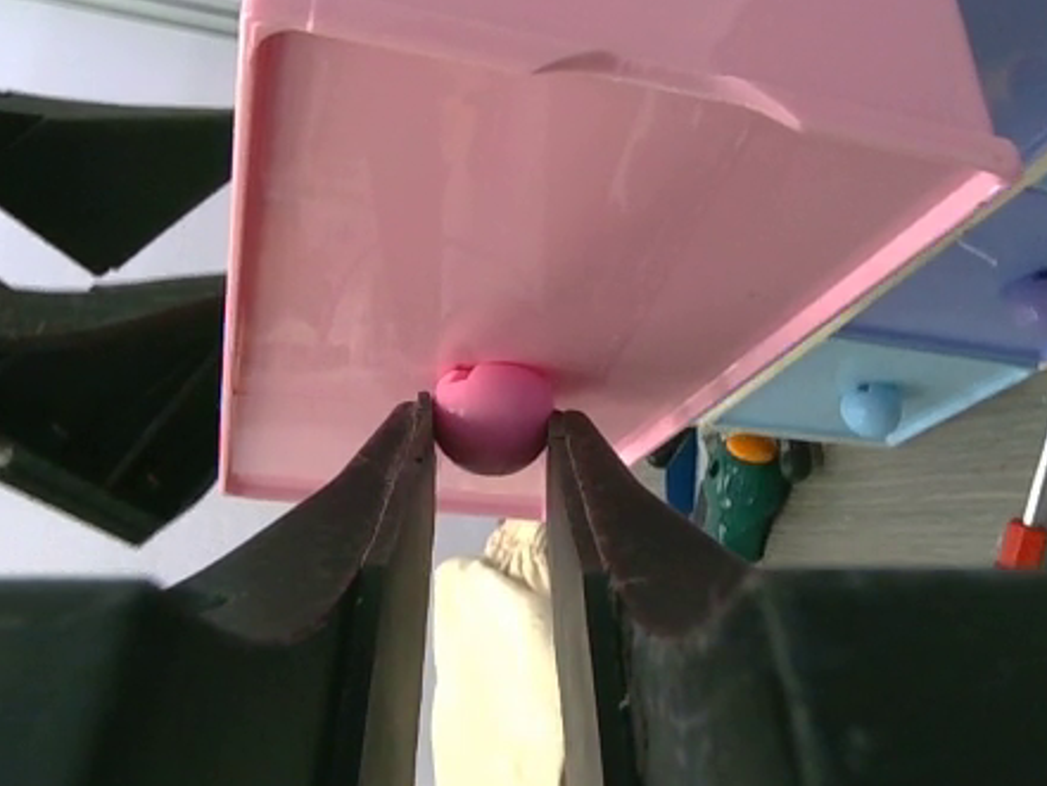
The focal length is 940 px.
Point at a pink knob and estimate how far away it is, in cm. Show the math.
Position in the image: (495, 409)
Endpoints: (435, 419), (547, 419)
Span in pixels = 547 - 435 = 112 px
Physical span ≈ 1.6 cm
Depth = focal length × physical span / span in pixels = 940 × 1.6 / 112 = 13.4 cm
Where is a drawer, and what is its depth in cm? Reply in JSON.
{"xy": [915, 388], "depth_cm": 30.2}
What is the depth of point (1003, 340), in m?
0.272
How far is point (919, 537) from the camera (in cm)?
32.9
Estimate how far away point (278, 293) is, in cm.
11.8
